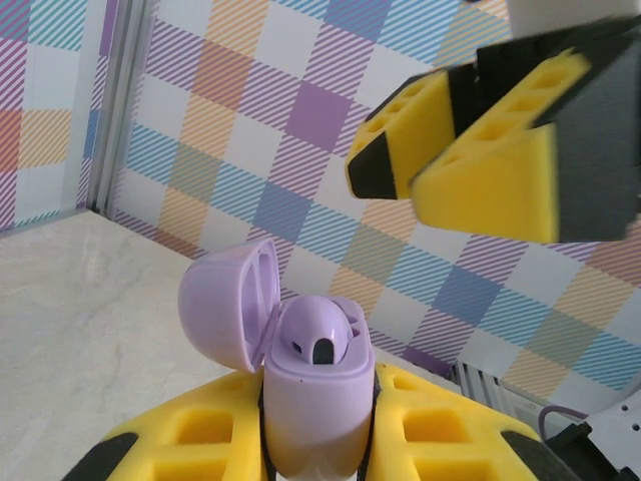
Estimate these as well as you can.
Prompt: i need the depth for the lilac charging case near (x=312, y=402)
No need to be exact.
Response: 62 mm

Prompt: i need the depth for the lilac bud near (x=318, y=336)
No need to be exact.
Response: 65 mm

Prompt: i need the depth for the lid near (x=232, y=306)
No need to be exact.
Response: 68 mm

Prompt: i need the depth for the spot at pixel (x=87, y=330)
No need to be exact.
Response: 457 mm

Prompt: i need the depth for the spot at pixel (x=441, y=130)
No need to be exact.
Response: 167 mm

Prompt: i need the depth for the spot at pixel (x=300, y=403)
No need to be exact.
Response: 62 mm

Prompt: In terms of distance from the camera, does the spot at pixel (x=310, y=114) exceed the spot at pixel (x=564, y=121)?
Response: yep

